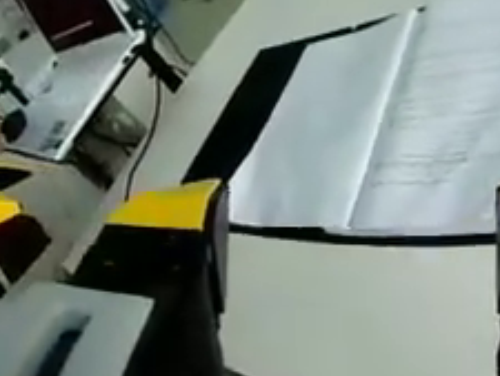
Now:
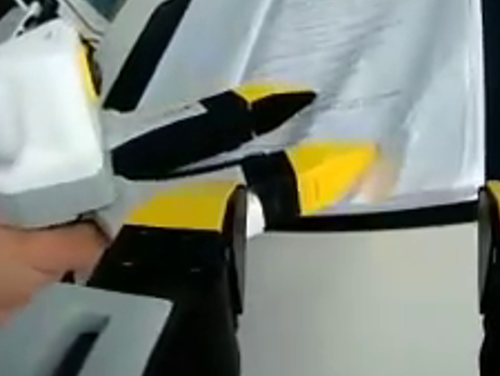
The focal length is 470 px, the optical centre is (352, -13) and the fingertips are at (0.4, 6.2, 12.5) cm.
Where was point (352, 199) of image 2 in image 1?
[477, 223]
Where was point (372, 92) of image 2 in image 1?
[494, 150]
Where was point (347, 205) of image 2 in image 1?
[472, 228]
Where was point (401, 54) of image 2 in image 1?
out of view
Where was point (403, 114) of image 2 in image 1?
out of view
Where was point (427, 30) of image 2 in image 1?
out of view
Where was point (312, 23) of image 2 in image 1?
[441, 94]
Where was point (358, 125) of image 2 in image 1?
[484, 174]
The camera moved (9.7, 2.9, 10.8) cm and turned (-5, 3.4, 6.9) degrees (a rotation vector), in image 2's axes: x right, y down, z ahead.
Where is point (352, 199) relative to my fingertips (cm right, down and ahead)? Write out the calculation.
In image 1: (477, 223)
Lens distortion: too large to triangulate
Estimated depth ≈ 21.3 cm
Right of the camera ≈ 0.0 cm
Down from the camera ≈ 10.3 cm
Offset = (right, down, depth) - fingertips = (0.0, 10.3, 21.3) - (0.4, 6.2, 12.5) = (-0.4, 4.1, 8.8) cm
Would the fingertips close on that exact spot? no
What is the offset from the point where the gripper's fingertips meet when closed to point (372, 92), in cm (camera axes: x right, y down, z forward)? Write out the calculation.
In image 1: (494, 150)
Lens distortion: too large to triangulate
Estimated depth ≈ 25.4 cm
Right of the camera = (x - centre x) · depth / focal length = (372 - 352) · 25.4 / 470 = 1.1 cm
Down from the camera = (y - centre y) · depth / focal length = (92 - (-13)) · 25.4 / 470 = 5.7 cm
Offset = (right, down, depth) - fingertips = (1.1, 5.7, 25.4) - (0.4, 6.2, 12.5) = (0.7, -0.5, 12.9) cm
Would the fingertips close on that exact spot? no
